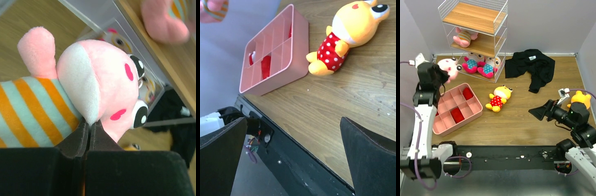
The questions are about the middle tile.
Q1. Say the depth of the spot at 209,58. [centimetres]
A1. 71.9cm

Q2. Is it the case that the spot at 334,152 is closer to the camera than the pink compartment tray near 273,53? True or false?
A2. True

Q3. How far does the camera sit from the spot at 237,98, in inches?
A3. 33.4in

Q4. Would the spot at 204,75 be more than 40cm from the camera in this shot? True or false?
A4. True

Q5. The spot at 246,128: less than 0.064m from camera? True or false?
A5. False

